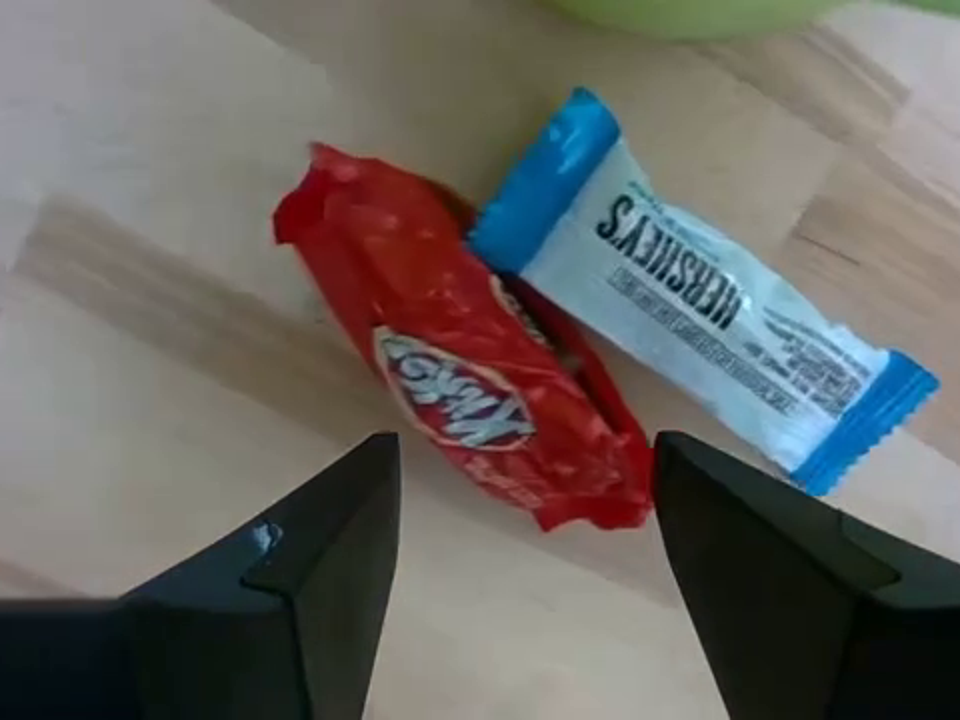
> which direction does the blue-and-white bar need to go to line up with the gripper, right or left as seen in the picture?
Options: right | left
left
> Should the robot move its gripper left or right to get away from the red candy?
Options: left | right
right
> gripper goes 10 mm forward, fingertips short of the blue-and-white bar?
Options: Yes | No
Yes
